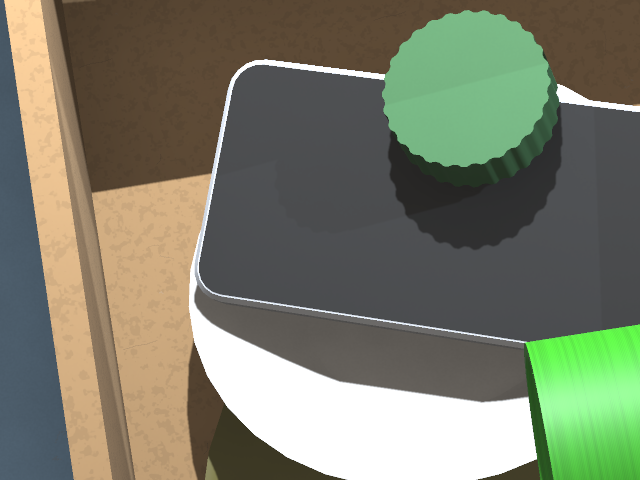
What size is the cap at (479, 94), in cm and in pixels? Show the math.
Actual size ≈ 5.0 cm
Opposite edges: (391, 130), (550, 67)
Size in the image = √((550 - 391)² + (130 - 67)²) = 171 px
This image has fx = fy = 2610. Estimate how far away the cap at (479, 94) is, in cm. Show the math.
Distance from the camera = focal length × actual size / size in the image = 2610 × 5.0 / 171 = 76.3 cm
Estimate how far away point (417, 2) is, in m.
0.872
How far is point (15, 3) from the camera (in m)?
0.691
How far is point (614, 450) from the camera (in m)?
0.612
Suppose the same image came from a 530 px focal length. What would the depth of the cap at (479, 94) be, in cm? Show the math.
Distance from the camera = focal length × actual size / size in the image = 530 × 5.0 / 171 = 15.5 cm
